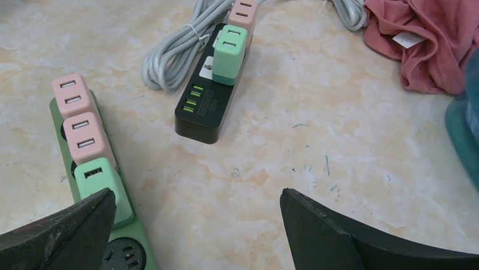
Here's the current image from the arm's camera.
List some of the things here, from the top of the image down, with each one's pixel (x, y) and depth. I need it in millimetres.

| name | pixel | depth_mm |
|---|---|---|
| green plug adapter | [228, 54] | 263 |
| red cloth | [436, 65] | 337 |
| gray coiled cable | [166, 67] | 302 |
| pink plug adapter | [73, 97] | 225 |
| black power strip | [201, 111] | 283 |
| pink plug adapter | [87, 140] | 208 |
| green plug adapter | [91, 176] | 195 |

